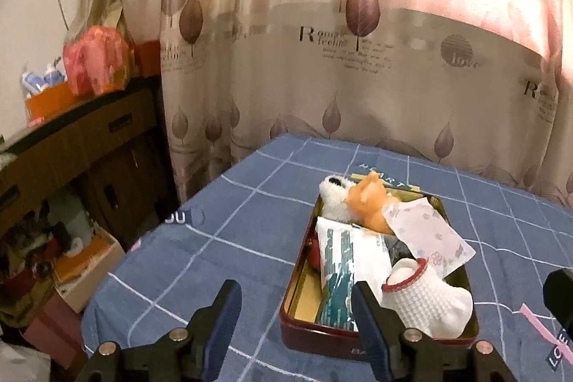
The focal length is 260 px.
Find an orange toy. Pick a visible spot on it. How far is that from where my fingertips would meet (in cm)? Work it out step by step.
Where the fingertips would meet: at (295, 283), depth: about 13.1 cm
Orange toy: at (367, 198), depth: about 26.3 cm
Ahead = object depth - fingertip depth = 26.3 - 13.1 = 13.2 cm
Right of the fingertips: about 7.7 cm
Down from the fingertips: about -5.4 cm
Total distance = sqrt(ahead^2 + right^2 + down^2) = sqrt(13.2^2 + 7.7^2 + (-5.4)^2) = 16.2 cm
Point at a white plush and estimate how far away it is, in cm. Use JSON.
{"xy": [335, 210], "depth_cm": 30.0}
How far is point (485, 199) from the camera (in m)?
0.425
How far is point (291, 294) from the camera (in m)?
0.209
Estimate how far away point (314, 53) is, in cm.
51.1
